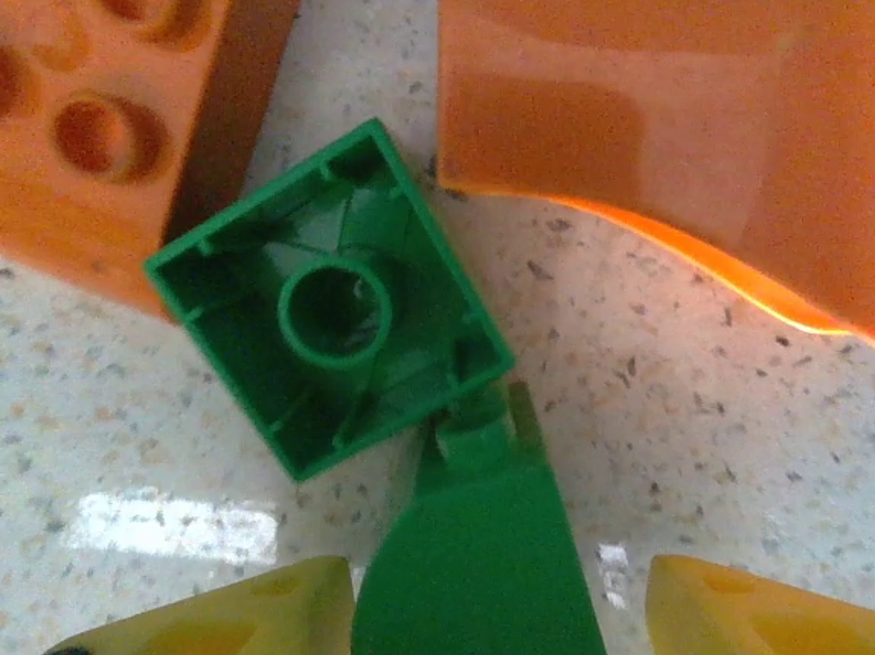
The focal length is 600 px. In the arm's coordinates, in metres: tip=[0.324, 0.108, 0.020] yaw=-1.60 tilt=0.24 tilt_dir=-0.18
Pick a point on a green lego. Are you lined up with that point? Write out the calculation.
Green lego: pixel (323, 293)
Where the gripper would land: (498, 585)
Offset right in the picture ≈ -0.022 m
Offset up in the picture ≈ 0.046 m
Picture right, in the arm's axes = (cos(yaw), sin(yaw)) = (cos(-1.60), sin(-1.60)) = (-0.029, -1.000)
Picture up, in the arm's axes = (-sin(yaw), cos(yaw)) = (1.000, -0.029)
Move = offset right · picture right + offset up · picture up = -0.022 · (-0.029, -1.000) + 0.046 · (1.000, -0.029) = (0.047, 0.021) m
Goal = tip + move = (0.324, 0.108) + (0.047, 0.021) = (0.371, 0.129) m
Distance to move = √(0.047² + 0.021²) = 0.051 m
Lined up (within 0.02 m)? 0.051 ≥ 0.02, so no
